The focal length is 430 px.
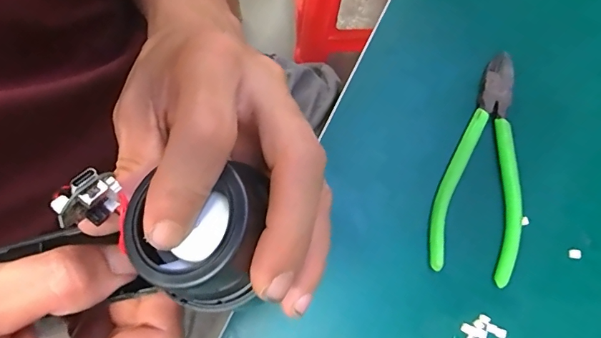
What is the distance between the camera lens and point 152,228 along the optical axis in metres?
0.149

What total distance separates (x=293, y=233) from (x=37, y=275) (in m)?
0.092

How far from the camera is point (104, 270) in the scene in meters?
0.166

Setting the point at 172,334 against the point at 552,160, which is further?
the point at 552,160

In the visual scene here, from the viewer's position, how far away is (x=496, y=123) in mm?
289

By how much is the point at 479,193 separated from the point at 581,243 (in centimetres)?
7.2

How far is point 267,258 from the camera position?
0.148 metres

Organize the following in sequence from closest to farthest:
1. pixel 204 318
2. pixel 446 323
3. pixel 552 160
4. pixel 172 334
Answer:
pixel 172 334, pixel 446 323, pixel 552 160, pixel 204 318

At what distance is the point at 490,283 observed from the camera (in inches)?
10.64

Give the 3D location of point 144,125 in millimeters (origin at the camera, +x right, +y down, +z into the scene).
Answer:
(-67, -19, 185)

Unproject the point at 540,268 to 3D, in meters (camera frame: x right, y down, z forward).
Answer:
(0.155, 0.064, 0.276)

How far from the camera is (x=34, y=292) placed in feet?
0.488

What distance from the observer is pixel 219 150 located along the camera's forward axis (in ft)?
0.461

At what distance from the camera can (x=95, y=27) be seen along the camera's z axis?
287mm

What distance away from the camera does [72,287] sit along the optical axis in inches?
6.11

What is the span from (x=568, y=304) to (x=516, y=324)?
0.122 ft

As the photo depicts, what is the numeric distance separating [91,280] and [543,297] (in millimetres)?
260

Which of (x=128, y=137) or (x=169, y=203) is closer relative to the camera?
(x=169, y=203)

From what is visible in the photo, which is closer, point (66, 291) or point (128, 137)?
point (66, 291)

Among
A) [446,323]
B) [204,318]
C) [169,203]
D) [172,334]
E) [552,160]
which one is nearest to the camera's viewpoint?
[169,203]

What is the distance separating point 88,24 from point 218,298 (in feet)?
0.694

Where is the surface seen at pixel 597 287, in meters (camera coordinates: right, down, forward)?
(0.189, 0.075, 0.272)

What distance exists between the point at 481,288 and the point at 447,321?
0.100 ft
